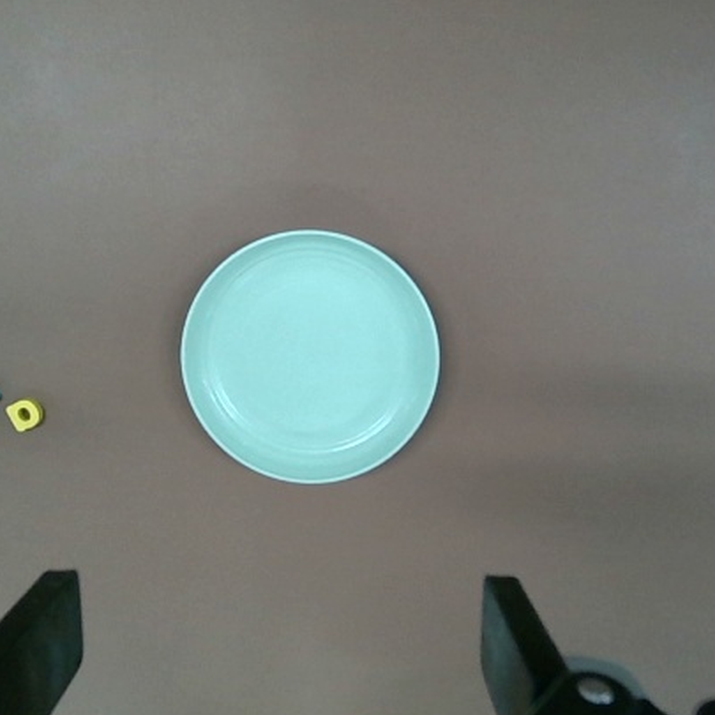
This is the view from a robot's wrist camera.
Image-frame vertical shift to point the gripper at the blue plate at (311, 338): up
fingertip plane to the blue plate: 15.1 inches
